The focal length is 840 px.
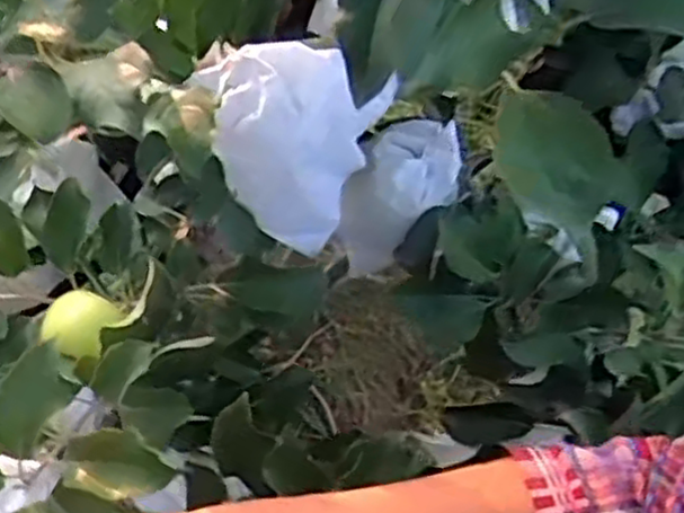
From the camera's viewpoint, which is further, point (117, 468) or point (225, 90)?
point (225, 90)

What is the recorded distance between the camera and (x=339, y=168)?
0.572 meters

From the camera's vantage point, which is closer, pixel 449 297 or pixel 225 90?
pixel 225 90

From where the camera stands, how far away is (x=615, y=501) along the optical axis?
0.396 metres

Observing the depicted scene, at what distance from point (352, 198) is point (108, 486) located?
30.8 centimetres

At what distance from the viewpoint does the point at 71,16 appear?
353 millimetres

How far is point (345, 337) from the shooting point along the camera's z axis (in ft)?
4.058

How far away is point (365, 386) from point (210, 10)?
809 mm

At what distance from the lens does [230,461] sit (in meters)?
0.550

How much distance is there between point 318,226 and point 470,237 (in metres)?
0.104

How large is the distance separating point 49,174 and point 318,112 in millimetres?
274

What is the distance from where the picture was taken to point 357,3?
42.2 centimetres

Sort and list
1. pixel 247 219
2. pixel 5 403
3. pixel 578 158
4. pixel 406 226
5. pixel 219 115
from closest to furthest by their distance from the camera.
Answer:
1. pixel 578 158
2. pixel 5 403
3. pixel 219 115
4. pixel 247 219
5. pixel 406 226

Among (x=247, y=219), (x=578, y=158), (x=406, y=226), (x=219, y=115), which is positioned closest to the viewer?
(x=578, y=158)

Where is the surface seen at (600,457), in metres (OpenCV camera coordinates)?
(0.116, 0.094, 0.413)

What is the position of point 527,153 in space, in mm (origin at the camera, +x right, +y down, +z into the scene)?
(69, -39, 347)

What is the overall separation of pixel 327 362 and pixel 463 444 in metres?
0.630

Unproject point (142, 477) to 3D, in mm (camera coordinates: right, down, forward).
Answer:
(-108, 120, 438)

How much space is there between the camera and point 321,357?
47.92 inches

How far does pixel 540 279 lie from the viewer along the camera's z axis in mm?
613

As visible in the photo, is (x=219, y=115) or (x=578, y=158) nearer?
(x=578, y=158)

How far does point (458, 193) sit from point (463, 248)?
0.053 meters

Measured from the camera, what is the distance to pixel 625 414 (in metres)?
0.617
